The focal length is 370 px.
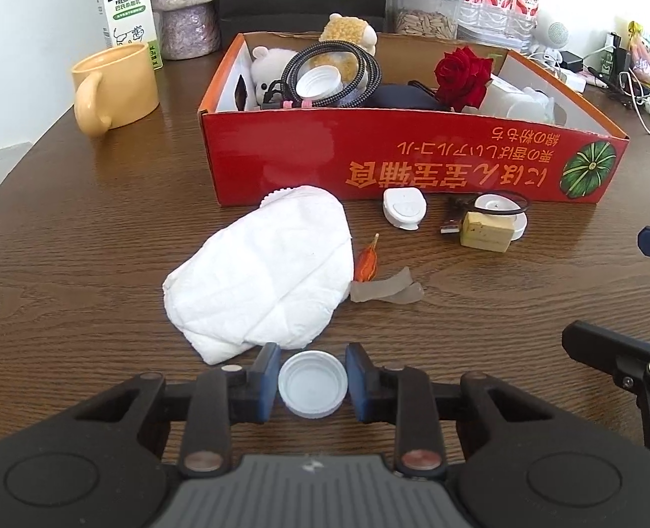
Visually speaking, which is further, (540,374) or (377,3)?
(377,3)

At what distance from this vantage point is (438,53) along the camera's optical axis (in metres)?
0.38

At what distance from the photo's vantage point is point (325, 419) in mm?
150

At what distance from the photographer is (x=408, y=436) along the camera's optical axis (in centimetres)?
7.0

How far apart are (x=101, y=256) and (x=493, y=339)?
0.800 ft

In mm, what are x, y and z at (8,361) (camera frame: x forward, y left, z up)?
(157, 187, -59)

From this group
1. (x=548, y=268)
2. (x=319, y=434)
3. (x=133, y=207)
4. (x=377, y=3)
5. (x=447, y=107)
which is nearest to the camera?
(x=319, y=434)

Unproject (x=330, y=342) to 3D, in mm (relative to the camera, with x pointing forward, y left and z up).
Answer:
(180, -3, -38)

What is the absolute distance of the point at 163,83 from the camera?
1.441 feet

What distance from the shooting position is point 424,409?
0.260 ft

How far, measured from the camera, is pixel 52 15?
0.48 metres

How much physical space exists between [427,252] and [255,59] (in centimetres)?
29.5

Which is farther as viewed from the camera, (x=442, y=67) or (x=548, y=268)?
(x=442, y=67)

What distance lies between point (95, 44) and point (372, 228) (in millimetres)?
716

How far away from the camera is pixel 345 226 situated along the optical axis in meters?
0.21

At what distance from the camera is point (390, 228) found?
0.24 meters

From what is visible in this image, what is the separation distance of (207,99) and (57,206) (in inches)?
6.65

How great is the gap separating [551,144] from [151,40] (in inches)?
21.57

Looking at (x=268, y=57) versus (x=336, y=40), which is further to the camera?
(x=268, y=57)

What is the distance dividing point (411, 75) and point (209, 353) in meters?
0.39

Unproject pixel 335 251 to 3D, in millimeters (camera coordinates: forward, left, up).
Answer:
(194, -6, 6)

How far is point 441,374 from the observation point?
0.552 feet

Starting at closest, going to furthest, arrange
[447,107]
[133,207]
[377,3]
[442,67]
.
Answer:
[133,207] < [442,67] < [447,107] < [377,3]
